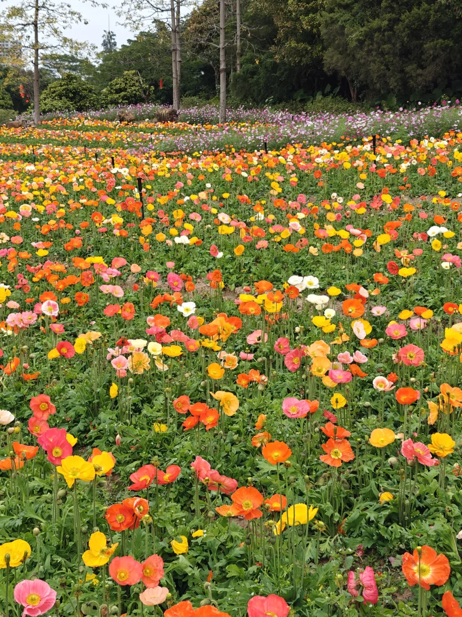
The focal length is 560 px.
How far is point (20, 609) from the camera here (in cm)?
206

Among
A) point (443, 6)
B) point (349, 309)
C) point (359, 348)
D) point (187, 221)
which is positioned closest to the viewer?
point (349, 309)

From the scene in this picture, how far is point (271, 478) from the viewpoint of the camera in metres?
2.55

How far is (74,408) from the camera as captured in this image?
3341mm

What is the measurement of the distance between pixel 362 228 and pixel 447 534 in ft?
13.6

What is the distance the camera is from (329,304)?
14.6ft

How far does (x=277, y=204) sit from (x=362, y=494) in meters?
3.37

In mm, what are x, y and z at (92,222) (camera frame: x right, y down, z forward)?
(-1754, -1088, 7051)

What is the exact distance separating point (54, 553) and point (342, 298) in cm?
310

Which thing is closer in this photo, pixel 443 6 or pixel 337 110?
pixel 443 6

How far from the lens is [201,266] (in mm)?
5361

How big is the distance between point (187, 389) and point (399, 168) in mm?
5478

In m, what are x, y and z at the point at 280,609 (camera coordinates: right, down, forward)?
(0.12, 0.71, 1.34)

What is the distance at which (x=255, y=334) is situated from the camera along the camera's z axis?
3.28m

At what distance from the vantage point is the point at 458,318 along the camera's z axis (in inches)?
159

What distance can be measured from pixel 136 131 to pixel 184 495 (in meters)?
19.1

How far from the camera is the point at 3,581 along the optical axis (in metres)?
2.10

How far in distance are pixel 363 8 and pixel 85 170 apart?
15.1 meters

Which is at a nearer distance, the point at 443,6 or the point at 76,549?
the point at 76,549

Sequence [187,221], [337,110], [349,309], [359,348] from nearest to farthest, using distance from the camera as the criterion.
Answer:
1. [349,309]
2. [359,348]
3. [187,221]
4. [337,110]

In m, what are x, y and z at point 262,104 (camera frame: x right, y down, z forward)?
(1.53, -9.92, 26.87)

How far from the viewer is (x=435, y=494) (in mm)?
2410

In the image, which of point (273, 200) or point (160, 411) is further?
point (273, 200)
